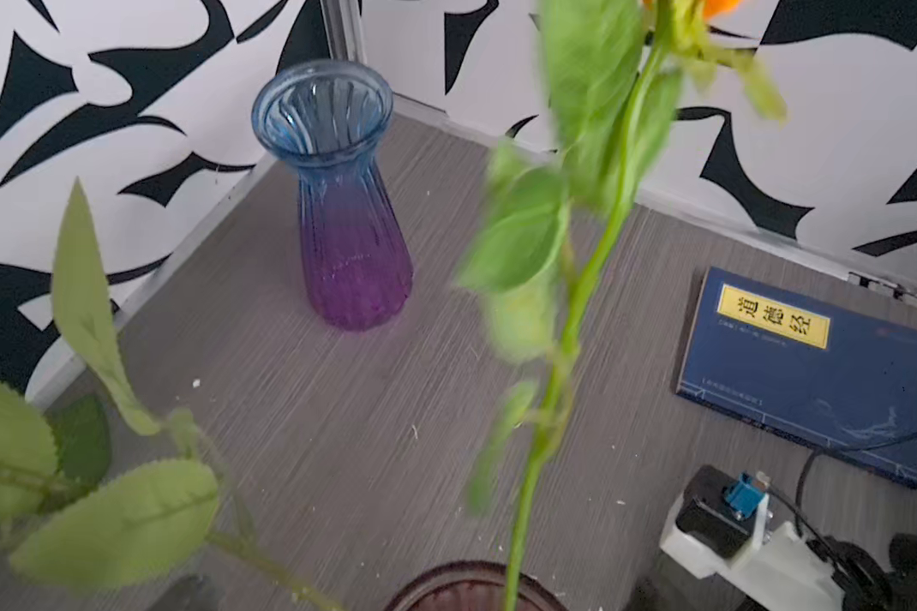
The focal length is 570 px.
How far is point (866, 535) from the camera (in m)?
0.440
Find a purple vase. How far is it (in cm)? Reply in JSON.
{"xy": [323, 106], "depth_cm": 42.4}
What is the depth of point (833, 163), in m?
0.559
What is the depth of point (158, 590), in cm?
44.5
